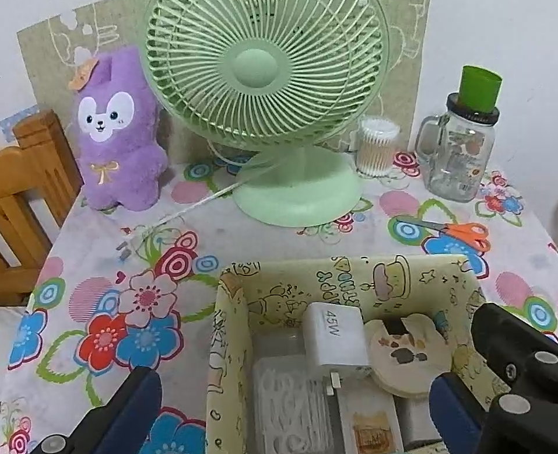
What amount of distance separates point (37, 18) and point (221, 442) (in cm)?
57.0

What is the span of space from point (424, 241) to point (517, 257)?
13.1 centimetres

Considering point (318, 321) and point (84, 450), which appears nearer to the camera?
point (84, 450)

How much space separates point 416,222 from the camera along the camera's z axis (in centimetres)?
43.7

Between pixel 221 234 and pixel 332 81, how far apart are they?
0.233 meters

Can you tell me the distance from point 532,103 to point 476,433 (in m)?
0.663

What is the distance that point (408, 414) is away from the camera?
0.759 ft

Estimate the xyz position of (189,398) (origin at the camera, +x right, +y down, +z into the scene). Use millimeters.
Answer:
(-80, 148, 282)

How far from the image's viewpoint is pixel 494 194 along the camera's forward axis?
48.3 centimetres

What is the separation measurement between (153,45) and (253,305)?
24.4cm

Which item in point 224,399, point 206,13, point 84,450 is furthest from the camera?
point 206,13

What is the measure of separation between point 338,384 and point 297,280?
0.084 meters

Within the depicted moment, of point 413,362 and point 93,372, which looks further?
point 93,372

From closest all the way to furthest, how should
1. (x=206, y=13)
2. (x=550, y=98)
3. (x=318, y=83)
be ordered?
(x=206, y=13) → (x=318, y=83) → (x=550, y=98)

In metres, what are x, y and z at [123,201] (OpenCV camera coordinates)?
(-0.216, -0.040, 0.469)

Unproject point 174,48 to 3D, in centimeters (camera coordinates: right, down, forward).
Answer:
(-8.8, -15.2, 26.7)

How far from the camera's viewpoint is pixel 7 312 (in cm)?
43.9

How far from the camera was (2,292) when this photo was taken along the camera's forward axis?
0.659 m

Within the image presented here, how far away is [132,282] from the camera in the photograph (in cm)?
38.5

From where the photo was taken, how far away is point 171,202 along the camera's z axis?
48.9 centimetres

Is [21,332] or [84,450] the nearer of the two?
[84,450]

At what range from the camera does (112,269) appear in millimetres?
401

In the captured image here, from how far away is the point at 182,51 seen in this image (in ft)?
0.872
